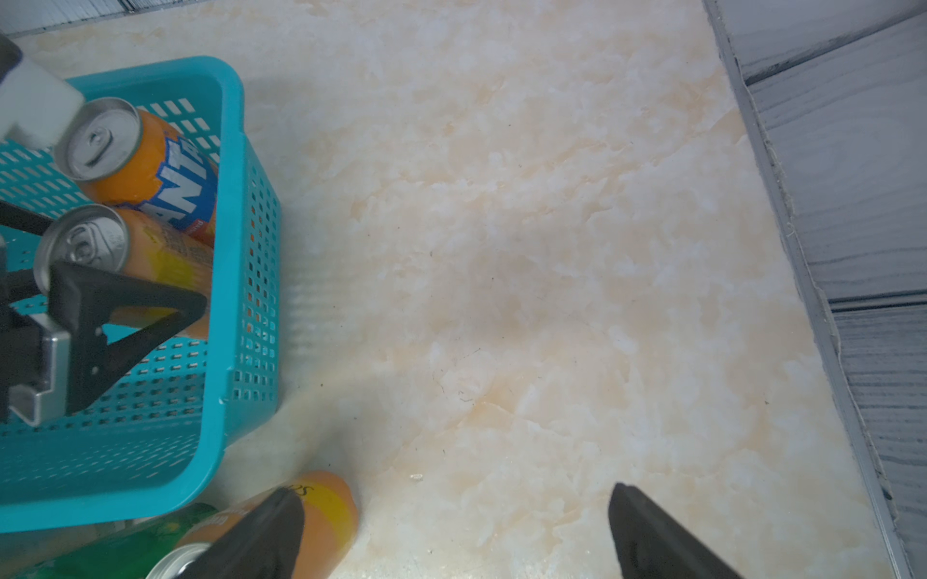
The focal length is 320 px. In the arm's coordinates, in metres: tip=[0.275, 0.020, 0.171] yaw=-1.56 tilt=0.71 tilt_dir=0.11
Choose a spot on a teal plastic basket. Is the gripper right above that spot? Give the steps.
Teal plastic basket: pixel (127, 459)
Going straight down, the gripper lands at: (476, 430)
Gap right in the image ≈ -0.226 m
Gap up in the image ≈ -0.015 m
Image right, in the arm's axes = (cos(yaw), sin(yaw)) = (cos(-1.56), sin(-1.56)) = (0.011, -1.000)
Image up, in the arm's axes = (-sin(yaw), cos(yaw)) = (1.000, 0.011)
Move = gap right * image right + gap up * image up = -0.226 * (0.011, -1.000) + (-0.015) * (1.000, 0.011) = (-0.017, 0.226) m
Target = tip + move = (0.275, 0.020) + (-0.017, 0.226) = (0.258, 0.246) m
Distance to move = sqrt((-0.017)^2 + 0.226^2) = 0.227 m
Lined up (within 0.02 m)? 0.227 >= 0.02, so no
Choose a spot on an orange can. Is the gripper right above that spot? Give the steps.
Orange can: pixel (127, 158)
Going straight down, the gripper lands at: (476, 430)
Gap right in the image ≈ -0.198 m
Gap up in the image ≈ 0.149 m
Image right, in the arm's axes = (cos(yaw), sin(yaw)) = (cos(-1.56), sin(-1.56)) = (0.011, -1.000)
Image up, in the arm's axes = (-sin(yaw), cos(yaw)) = (1.000, 0.011)
Move = gap right * image right + gap up * image up = -0.198 * (0.011, -1.000) + 0.149 * (1.000, 0.011) = (0.147, 0.200) m
Target = tip + move = (0.275, 0.020) + (0.147, 0.200) = (0.422, 0.220) m
Distance to move = sqrt(0.147^2 + 0.200^2) = 0.248 m
Lined up (within 0.02 m)? 0.248 >= 0.02, so no
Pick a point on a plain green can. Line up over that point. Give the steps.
Plain green can: pixel (123, 556)
Going straight down, the gripper lands at: (476, 430)
Gap right in the image ≈ -0.198 m
Gap up in the image ≈ -0.059 m
Image right, in the arm's axes = (cos(yaw), sin(yaw)) = (cos(-1.56), sin(-1.56)) = (0.011, -1.000)
Image up, in the arm's axes = (-sin(yaw), cos(yaw)) = (1.000, 0.011)
Move = gap right * image right + gap up * image up = -0.198 * (0.011, -1.000) + (-0.059) * (1.000, 0.011) = (-0.061, 0.197) m
Target = tip + move = (0.275, 0.020) + (-0.061, 0.197) = (0.214, 0.217) m
Distance to move = sqrt((-0.061)^2 + 0.197^2) = 0.206 m
Already lined up (within 0.02 m)? 0.206 >= 0.02, so no
